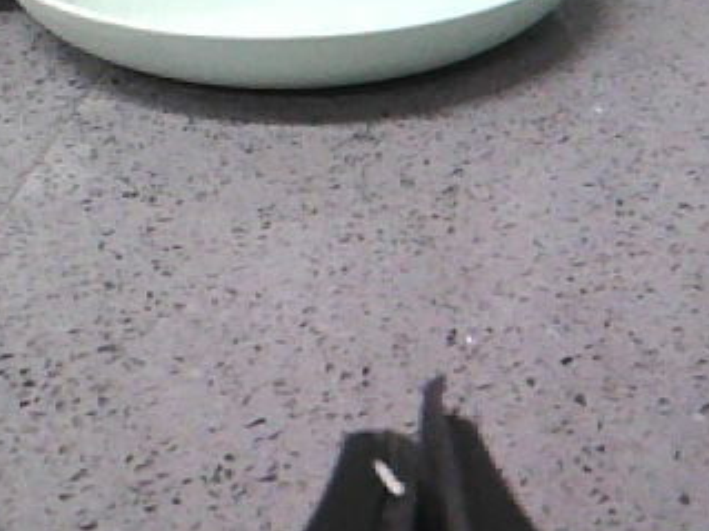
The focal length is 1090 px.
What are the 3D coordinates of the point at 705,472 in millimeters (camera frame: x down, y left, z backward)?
(36, -62, -193)

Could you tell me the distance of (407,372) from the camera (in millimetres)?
217

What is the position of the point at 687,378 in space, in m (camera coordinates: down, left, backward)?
(0.022, -0.065, -0.213)

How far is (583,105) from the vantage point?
0.306 meters

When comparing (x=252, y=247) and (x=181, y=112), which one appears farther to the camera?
(x=181, y=112)

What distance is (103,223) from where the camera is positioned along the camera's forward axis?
26.5 centimetres

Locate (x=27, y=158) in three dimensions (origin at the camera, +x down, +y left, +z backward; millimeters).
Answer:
(-28, 86, -291)

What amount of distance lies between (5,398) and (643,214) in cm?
14.8

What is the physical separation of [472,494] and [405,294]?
0.142 m

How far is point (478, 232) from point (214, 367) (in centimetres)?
7.3

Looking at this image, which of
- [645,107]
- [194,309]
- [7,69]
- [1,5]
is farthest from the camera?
[1,5]

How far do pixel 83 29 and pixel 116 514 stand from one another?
0.157 m

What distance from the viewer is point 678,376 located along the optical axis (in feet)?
0.700

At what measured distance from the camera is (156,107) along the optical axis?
0.313 metres

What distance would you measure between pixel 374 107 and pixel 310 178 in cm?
4.1

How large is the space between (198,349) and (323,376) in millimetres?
27

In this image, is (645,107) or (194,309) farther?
(645,107)

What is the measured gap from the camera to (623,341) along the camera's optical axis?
223 mm

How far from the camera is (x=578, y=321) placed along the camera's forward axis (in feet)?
0.749

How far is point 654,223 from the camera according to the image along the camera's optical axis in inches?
10.08

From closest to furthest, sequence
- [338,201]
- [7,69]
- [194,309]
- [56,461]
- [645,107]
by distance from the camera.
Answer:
1. [56,461]
2. [194,309]
3. [338,201]
4. [645,107]
5. [7,69]

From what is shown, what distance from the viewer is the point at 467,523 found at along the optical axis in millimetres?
91

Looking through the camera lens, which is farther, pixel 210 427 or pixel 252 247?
pixel 252 247
